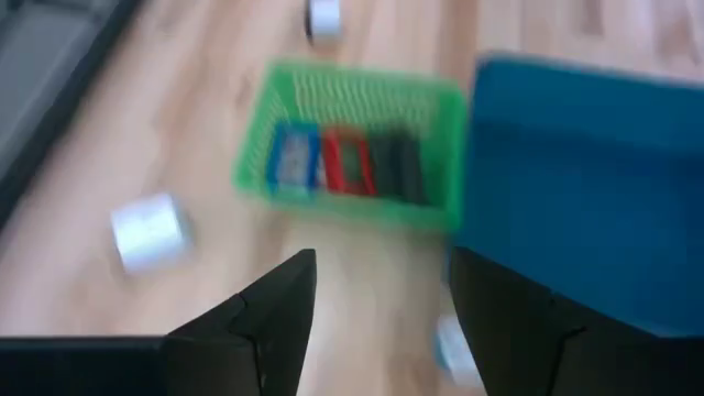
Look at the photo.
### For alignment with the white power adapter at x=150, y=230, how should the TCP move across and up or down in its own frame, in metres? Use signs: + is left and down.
(0.161, 0.054)

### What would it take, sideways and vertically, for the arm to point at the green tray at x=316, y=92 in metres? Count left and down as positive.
(0.042, -0.039)

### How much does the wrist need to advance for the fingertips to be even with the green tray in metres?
0.210

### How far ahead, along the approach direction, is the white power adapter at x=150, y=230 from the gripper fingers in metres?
0.141

